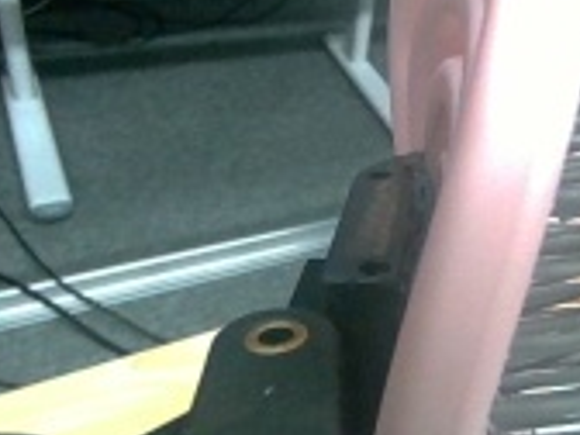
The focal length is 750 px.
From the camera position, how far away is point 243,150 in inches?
62.61

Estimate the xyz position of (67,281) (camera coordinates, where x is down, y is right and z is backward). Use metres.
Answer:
(0.101, -0.345, -1.306)

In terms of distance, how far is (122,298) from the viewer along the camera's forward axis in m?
1.286

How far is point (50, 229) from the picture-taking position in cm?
139.2

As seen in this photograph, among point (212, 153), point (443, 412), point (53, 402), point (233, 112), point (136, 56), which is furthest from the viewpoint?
point (136, 56)

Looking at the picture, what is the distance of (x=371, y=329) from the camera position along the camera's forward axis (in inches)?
3.09

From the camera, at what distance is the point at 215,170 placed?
153.6 centimetres

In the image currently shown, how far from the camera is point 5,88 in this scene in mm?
1646

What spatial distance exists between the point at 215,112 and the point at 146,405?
1293mm

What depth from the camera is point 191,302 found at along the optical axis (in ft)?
4.240

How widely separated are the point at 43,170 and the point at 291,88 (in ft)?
1.916

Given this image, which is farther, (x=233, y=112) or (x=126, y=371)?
(x=233, y=112)

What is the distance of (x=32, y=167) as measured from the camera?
4.781 ft

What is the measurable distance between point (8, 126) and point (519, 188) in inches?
65.23

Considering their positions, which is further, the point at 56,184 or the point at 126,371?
the point at 56,184

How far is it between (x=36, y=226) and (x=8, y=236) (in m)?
0.045

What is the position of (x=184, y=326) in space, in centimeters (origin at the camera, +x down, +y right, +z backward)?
(17.2, -15.8, -125.7)

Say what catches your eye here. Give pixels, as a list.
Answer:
- pink hairbrush (485, 229)
